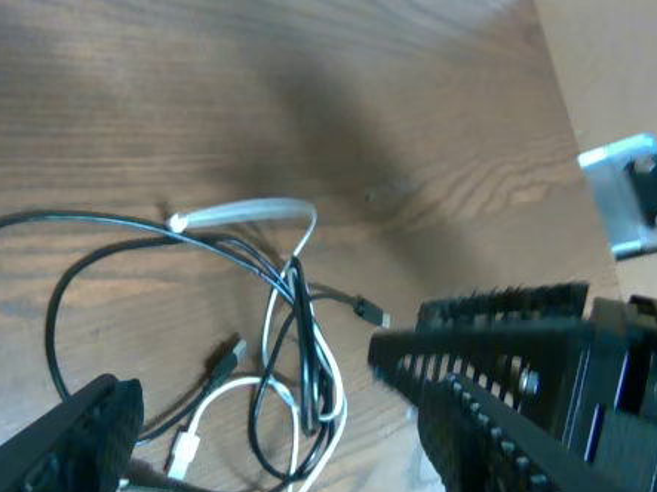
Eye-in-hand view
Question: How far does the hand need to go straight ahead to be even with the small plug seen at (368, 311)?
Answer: About 27.8cm

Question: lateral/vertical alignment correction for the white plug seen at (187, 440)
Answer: Left: 6.2cm; down: 18.2cm

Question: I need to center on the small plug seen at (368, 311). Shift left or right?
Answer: Right

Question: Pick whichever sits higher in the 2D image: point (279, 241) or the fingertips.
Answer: Point (279, 241)

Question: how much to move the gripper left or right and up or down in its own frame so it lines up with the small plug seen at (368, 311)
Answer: Right: 7.3cm; down: 17.7cm

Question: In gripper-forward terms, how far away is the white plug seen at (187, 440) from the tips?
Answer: About 14.5cm

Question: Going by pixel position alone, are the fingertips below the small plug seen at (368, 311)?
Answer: Yes

